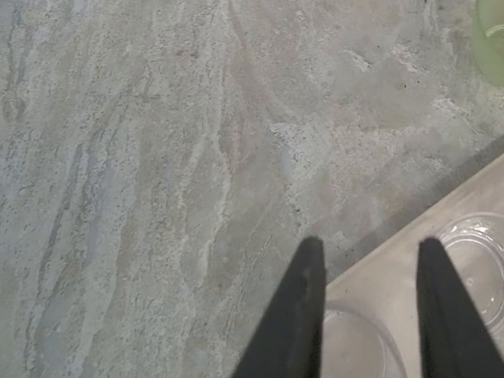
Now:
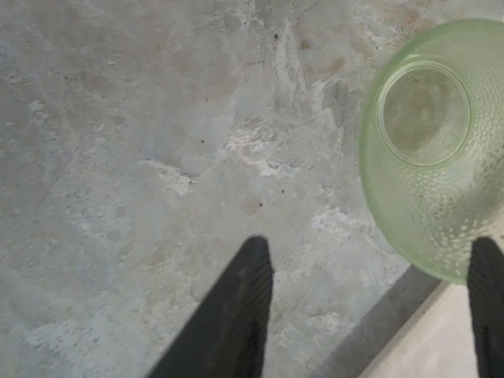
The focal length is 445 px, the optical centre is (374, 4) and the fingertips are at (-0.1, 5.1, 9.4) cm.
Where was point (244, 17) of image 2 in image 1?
out of view
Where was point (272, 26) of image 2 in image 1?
out of view
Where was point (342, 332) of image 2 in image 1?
[443, 173]
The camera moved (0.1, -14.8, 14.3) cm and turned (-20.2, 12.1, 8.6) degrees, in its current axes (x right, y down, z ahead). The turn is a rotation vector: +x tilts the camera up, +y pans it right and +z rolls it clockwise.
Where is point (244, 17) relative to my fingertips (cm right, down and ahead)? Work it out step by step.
Same point in image 1: out of view, so can't triangulate
Depth ≈ 21.0 cm
Right of the camera = (x - centre x) * depth / focal length = (244 - 374) * 21.0 / 445 = -6.1 cm
Down from the camera = (y - centre y) * depth / focal length = (17 - 4) * 21.0 / 445 = 0.6 cm
From the fingertips = (right, down, depth) - fingertips = (-6.1, 0.6, 21.0) - (-0.1, 5.1, 9.4) = (-6.0, -4.5, 11.6) cm
Would closing now pinch that exact spot? no
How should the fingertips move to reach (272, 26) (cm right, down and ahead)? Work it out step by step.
Same point in image 1: out of view, so can't triangulate
Depth ≈ 21.1 cm
Right of the camera = (x - centre x) * depth / focal length = (272 - 374) * 21.1 / 445 = -4.8 cm
Down from the camera = (y - centre y) * depth / focal length = (26 - 4) * 21.1 / 445 = 1.0 cm
From the fingertips = (right, down, depth) - fingertips = (-4.8, 1.0, 21.1) - (-0.1, 5.1, 9.4) = (-4.7, -4.1, 11.7) cm
Would closing now pinch that exact spot? no
